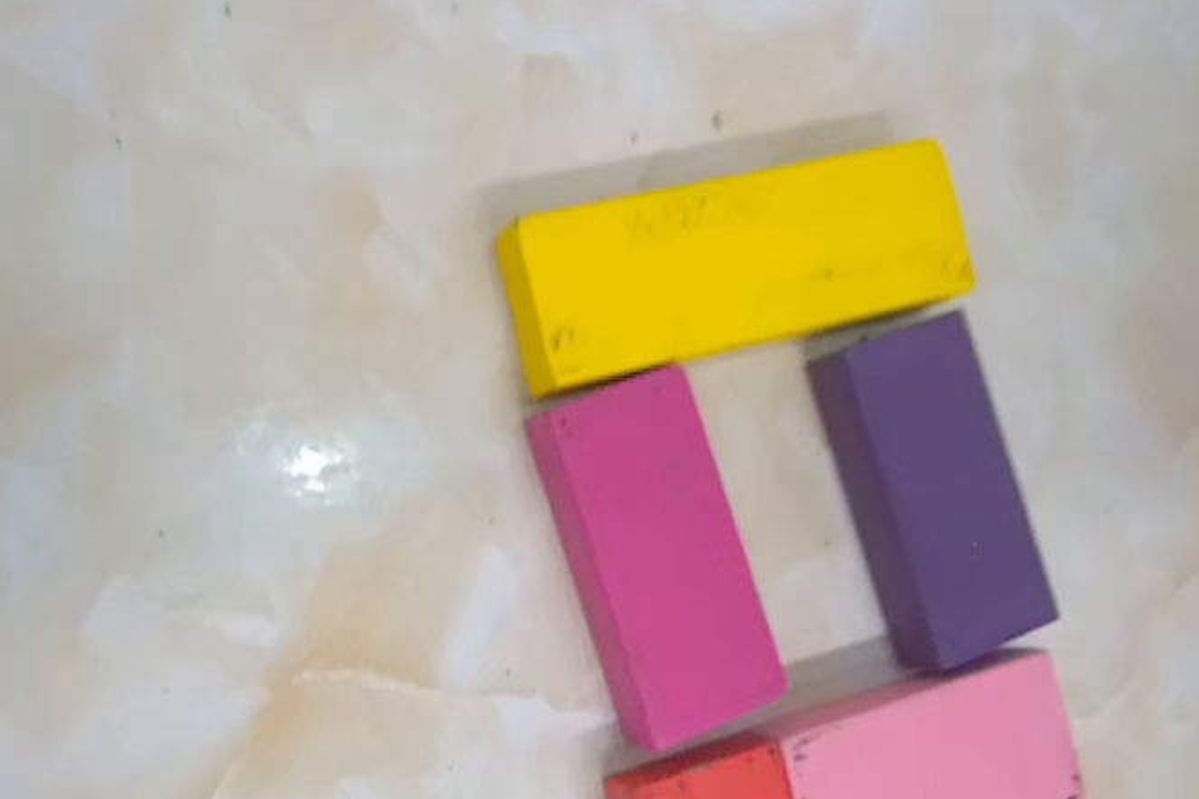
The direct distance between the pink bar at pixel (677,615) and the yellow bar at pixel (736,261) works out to 6cm.
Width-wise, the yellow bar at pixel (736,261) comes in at 3cm.
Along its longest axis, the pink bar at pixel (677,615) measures 6cm.
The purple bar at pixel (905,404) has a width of 3cm.
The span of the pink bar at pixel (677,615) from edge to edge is 3cm.
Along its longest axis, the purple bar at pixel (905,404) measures 6cm.
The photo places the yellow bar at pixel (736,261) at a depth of 23cm.
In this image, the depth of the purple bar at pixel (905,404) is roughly 23cm.
